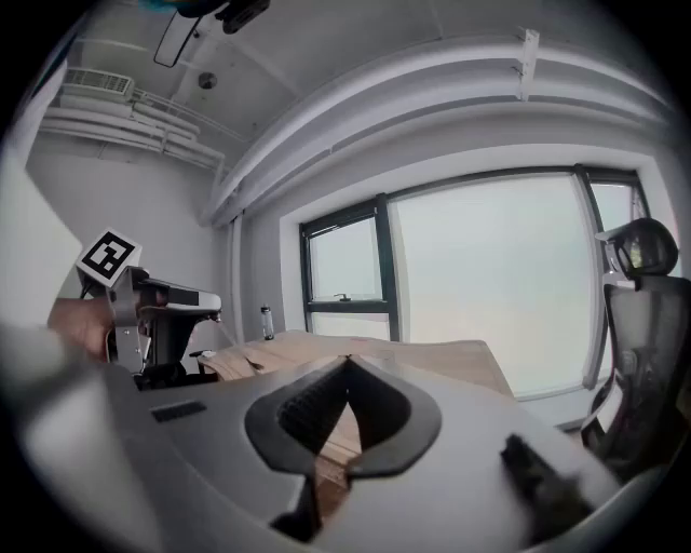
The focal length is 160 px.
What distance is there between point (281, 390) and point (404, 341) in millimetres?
1304

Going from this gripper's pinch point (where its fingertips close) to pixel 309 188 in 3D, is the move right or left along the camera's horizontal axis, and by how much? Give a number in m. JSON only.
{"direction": "left", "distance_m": 0.337}

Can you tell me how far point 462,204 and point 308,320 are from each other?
1713mm

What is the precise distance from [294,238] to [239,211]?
0.714m

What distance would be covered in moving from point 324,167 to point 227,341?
7.478 feet

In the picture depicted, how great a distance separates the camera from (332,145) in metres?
0.887

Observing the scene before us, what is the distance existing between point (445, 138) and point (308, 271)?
62.59 inches

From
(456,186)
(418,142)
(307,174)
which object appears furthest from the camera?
(307,174)

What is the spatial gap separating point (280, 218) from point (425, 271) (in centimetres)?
139.8

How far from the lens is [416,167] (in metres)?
0.891

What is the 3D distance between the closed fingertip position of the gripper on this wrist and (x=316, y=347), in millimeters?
876

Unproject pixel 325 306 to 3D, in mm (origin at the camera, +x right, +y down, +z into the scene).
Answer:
(-231, 289, 1560)

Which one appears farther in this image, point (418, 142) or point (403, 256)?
point (403, 256)

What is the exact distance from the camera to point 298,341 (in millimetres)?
1004

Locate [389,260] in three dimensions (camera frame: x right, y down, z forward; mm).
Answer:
(296, -116, 1187)

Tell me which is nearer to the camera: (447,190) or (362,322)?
(447,190)

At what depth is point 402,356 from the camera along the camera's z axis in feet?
2.184

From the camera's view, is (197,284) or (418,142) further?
(197,284)

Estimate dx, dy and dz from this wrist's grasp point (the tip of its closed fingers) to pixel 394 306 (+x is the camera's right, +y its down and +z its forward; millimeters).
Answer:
(339, 165, 1055)

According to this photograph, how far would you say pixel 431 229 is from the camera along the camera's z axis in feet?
3.667

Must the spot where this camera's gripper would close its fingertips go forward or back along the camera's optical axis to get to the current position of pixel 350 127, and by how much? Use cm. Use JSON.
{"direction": "forward", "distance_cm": 65.6}

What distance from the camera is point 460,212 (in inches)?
39.41

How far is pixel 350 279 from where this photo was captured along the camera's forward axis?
1477mm

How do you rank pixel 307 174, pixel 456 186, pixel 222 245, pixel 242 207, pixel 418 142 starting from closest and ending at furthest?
pixel 418 142, pixel 456 186, pixel 307 174, pixel 242 207, pixel 222 245

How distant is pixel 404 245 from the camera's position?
48.33 inches

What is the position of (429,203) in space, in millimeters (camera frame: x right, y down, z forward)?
(612, -560, 1119)

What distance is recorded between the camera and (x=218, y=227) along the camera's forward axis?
5.968ft
